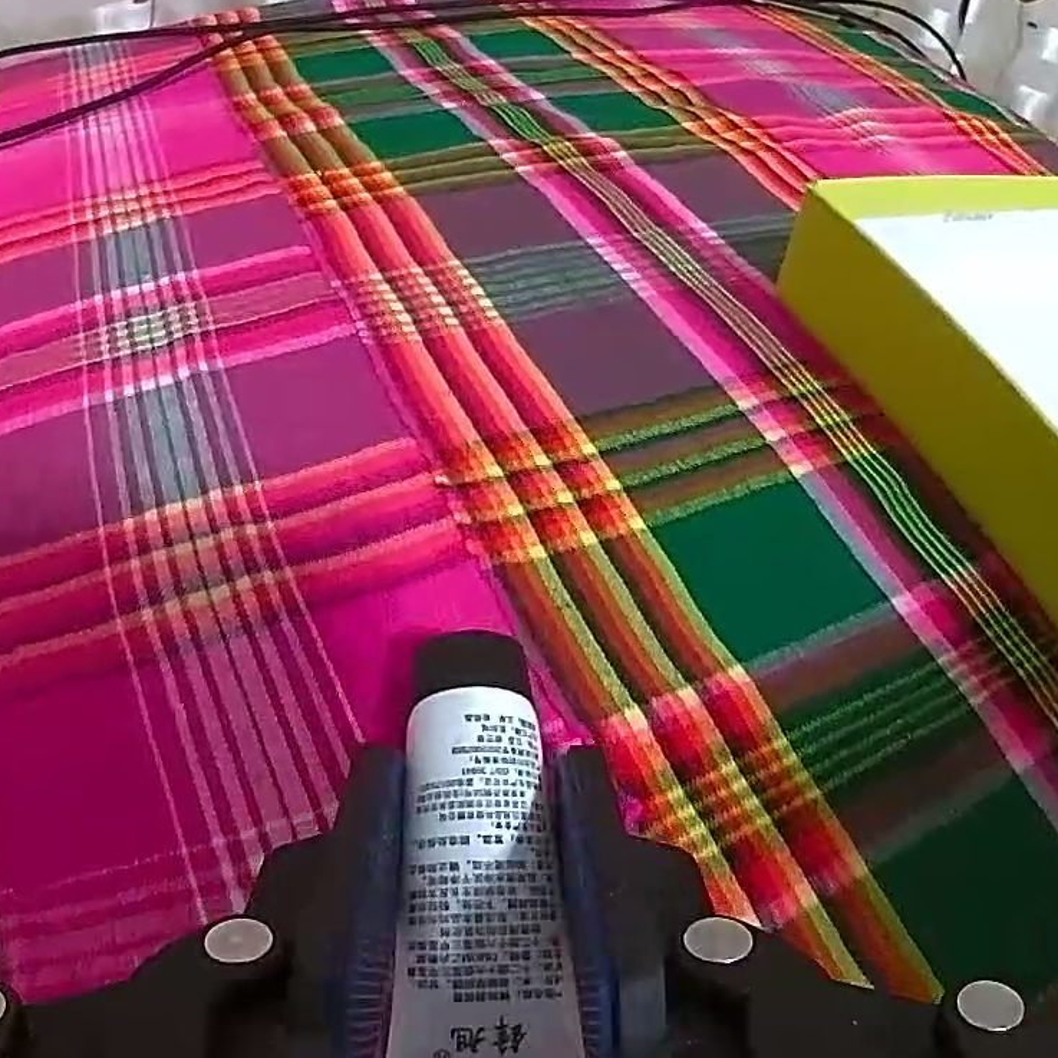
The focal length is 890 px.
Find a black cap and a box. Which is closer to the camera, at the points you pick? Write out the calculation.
Black cap: pixel (470, 663), depth ≈ 12.8 cm
Box: pixel (969, 404), depth ≈ 16.2 cm
Depths: 12.8 < 16.2
Answer: black cap
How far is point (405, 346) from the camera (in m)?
0.199
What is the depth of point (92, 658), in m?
0.143
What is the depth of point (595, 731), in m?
0.139
